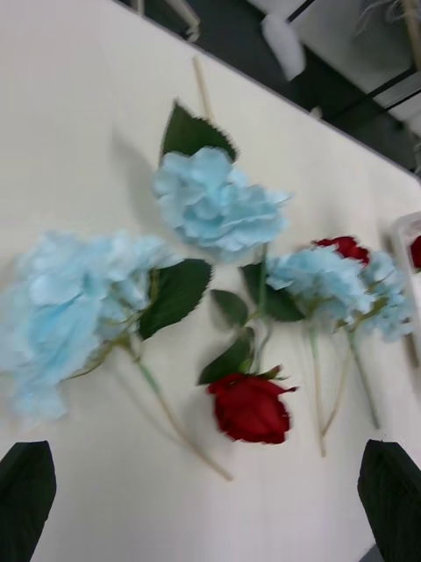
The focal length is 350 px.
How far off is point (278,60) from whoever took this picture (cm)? Around 209.4 cm.
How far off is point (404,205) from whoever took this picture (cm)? Around 90.3 cm.
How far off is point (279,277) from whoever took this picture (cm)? Around 43.0 cm.
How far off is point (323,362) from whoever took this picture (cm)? Around 51.5 cm.
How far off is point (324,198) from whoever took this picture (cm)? Around 62.1 cm.
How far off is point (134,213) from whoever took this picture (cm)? Around 35.1 cm.
